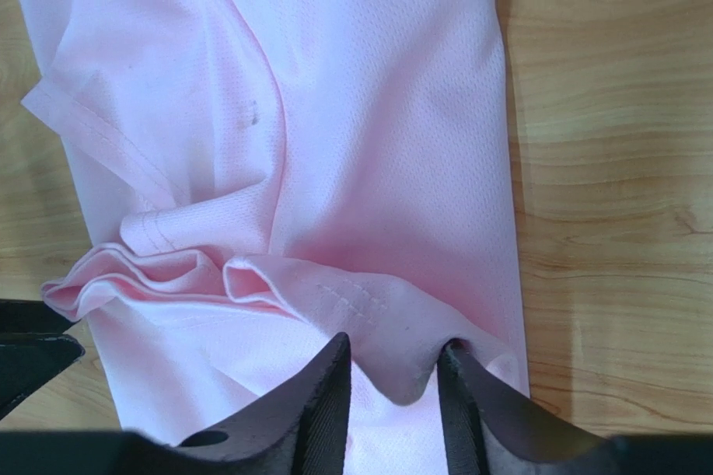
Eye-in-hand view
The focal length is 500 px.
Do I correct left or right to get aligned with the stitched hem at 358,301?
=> Left, as far as I can tell.
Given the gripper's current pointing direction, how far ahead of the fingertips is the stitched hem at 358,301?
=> 0.013m forward.
